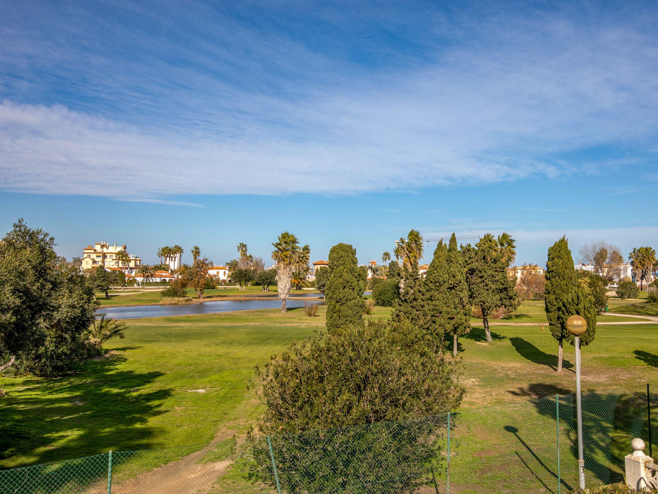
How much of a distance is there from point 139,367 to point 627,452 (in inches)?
872

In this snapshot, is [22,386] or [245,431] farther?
[22,386]

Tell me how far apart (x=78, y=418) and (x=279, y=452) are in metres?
10.7

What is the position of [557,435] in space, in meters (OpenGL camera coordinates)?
(5.24, -4.32, -9.66)

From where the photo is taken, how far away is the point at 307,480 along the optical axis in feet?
24.9

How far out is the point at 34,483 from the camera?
9578 millimetres

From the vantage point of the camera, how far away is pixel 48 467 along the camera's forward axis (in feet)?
34.4

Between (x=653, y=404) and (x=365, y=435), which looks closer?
(x=365, y=435)

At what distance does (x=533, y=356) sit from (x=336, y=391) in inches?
975

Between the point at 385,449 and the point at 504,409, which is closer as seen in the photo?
the point at 385,449

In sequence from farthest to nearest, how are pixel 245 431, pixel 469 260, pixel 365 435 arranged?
pixel 469 260
pixel 245 431
pixel 365 435

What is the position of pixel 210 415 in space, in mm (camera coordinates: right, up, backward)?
(-4406, -6277, -15727)

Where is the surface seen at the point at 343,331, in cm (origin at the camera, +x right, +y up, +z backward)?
(33, -186, -926)

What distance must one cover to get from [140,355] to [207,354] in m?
4.15

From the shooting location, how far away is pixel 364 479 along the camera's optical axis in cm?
766

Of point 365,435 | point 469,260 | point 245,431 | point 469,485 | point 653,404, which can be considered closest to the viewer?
point 365,435

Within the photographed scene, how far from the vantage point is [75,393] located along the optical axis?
707 inches

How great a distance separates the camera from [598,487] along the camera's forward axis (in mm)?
9508

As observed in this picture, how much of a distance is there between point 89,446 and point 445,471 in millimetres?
9954

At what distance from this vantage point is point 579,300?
2270 cm

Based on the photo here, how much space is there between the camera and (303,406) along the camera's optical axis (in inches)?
318

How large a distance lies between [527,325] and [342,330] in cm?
4207

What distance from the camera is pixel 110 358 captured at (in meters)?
25.8
